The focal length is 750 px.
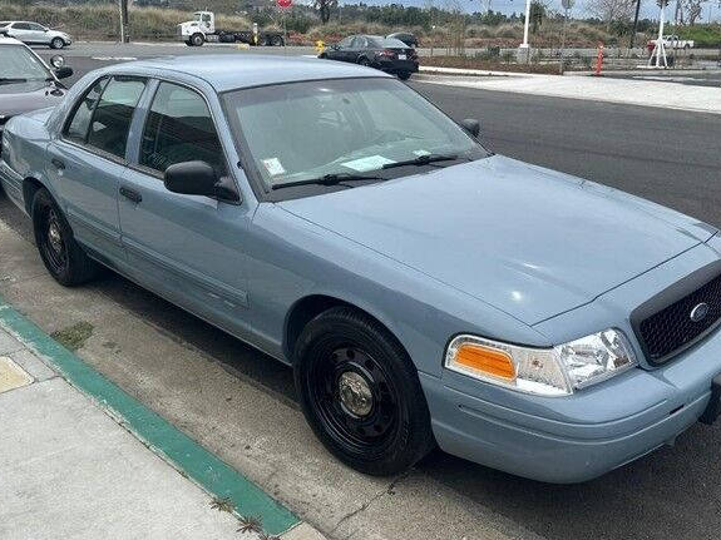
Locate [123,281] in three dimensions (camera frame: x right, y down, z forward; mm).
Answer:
(-1703, 79, 5490)

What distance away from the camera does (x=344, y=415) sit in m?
3.19

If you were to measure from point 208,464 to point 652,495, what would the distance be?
1818 millimetres

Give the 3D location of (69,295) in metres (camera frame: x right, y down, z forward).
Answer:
(-2.00, 0.17, 5.26)

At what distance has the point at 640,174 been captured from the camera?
9.07m

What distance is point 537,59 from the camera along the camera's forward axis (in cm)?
3345

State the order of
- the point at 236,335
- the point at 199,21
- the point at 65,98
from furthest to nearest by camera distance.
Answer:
the point at 199,21, the point at 65,98, the point at 236,335

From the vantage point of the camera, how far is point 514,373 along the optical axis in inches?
99.5

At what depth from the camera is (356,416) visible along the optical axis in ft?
10.2

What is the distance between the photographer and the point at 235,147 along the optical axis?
3.56 meters

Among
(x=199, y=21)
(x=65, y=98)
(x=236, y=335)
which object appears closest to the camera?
(x=236, y=335)

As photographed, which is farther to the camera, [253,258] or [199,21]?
[199,21]

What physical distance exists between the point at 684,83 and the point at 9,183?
23.1 metres

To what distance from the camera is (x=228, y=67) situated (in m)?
4.22

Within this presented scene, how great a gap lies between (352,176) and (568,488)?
1.68m

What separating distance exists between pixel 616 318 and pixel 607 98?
18103mm

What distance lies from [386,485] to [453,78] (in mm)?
24454

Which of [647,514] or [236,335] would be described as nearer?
[647,514]

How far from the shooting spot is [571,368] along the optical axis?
8.28 feet

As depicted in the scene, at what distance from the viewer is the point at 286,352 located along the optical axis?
3.40m

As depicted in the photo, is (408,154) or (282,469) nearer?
(282,469)

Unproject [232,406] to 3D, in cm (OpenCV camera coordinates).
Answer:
(-63, 67, 378)

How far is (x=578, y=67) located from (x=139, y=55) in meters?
18.8
